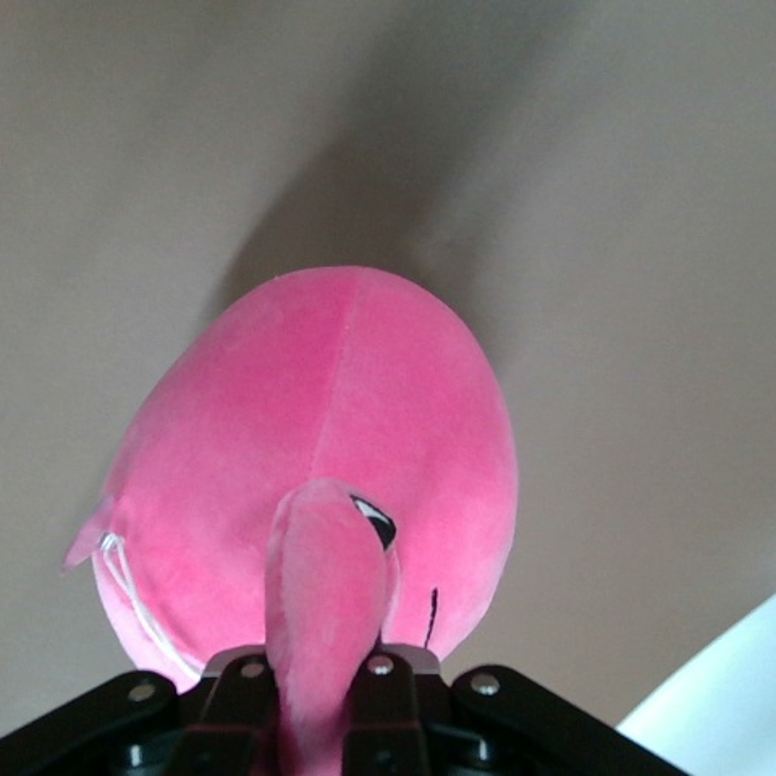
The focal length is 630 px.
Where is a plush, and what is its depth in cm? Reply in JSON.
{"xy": [309, 501], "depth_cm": 13.7}
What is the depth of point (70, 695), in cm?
42.6
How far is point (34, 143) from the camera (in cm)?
32.4
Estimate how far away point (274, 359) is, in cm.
16.9
